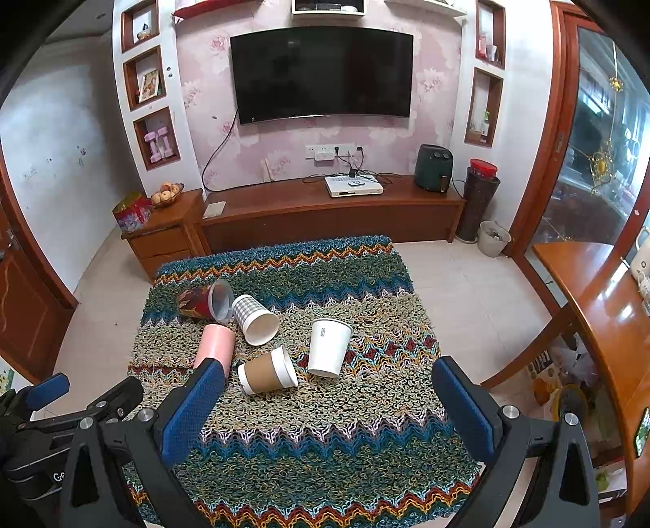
Operator: What's the camera depth reading for the grey checked paper cup located at <256, 319>?
Robot: About 0.42m from the camera.
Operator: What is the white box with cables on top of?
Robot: It is on top of the low wooden bench.
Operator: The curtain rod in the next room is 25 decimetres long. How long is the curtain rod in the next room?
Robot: 25 decimetres
Operator: what is distance of the white set-top box located at <354, 186> to the camera
Robot: Looks like 1.44m.
Operator: please estimate depth for the wooden TV bench located at <332, 210>
Robot: 1.42m, roughly.
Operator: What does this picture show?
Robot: It shows a group of cups on a multicoloured rug in a living room, with robot grippers in the foreground.
Operator: What's the front-to-back distance from the pink steel tumbler located at <215, 345> to the dark appliance located at <435, 167>, relative to the camera?
Robot: Around 1.00m deeper.
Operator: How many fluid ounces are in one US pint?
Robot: There are 16 US fluid ounces in one US pint.
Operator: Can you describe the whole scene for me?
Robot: This is a living room with a flat TV on a pink floral wall above a low wooden bench. Several cups lie or stand on a colourful patterned rug in the middle of the floor. There are wooden doors on both sides, a wooden table on the right, and two dark gripper arms reaching in from the bottom.
